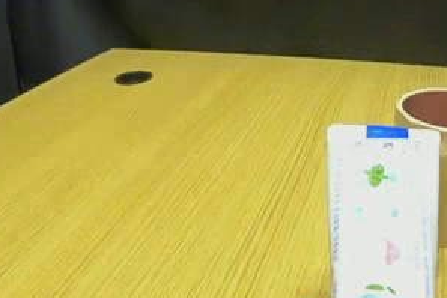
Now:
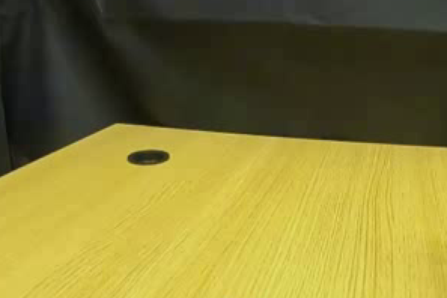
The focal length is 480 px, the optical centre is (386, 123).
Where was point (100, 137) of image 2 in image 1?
[95, 62]
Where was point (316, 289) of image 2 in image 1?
[244, 184]
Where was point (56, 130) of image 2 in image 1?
[59, 56]
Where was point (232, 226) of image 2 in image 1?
[191, 134]
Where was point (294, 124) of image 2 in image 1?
[269, 44]
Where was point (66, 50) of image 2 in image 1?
out of view
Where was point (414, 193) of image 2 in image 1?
[360, 106]
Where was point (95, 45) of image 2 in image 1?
out of view
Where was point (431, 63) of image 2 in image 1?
out of view
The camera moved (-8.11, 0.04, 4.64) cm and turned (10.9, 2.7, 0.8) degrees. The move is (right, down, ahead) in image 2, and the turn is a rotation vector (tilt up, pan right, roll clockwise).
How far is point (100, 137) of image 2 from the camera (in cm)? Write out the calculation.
Same point in image 1: (95, 62)
Lens distortion: too large to triangulate
Depth: about 58.1 cm
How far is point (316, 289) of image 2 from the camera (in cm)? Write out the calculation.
Same point in image 1: (244, 184)
Lens distortion: too large to triangulate
Depth: about 29.2 cm
